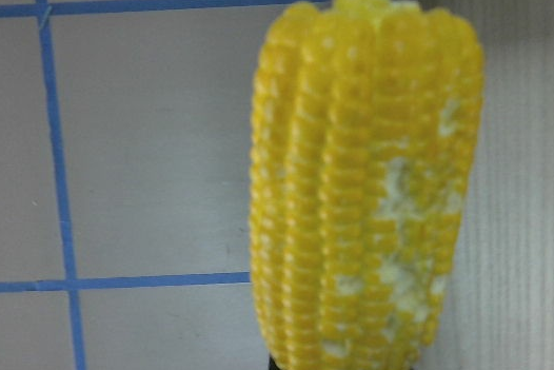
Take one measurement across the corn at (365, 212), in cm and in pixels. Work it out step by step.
Physical size ≈ 4.7 cm
Endpoints: (250, 205), (461, 218)
Apparent size = √((461 - 250)² + (218 - 205)²) = 211 px
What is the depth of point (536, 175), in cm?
41.7
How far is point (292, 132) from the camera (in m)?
0.099
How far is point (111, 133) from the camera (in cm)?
43.4
